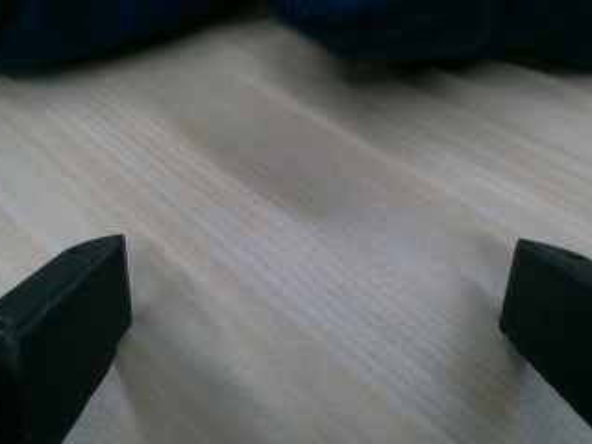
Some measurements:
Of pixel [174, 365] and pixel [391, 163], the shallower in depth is pixel [174, 365].
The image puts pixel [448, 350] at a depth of 99 mm.
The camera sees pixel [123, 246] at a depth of 77 mm.
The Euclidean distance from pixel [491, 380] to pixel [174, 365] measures 75 mm.
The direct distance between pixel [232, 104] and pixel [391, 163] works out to 55 mm.
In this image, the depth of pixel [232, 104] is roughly 132 mm.
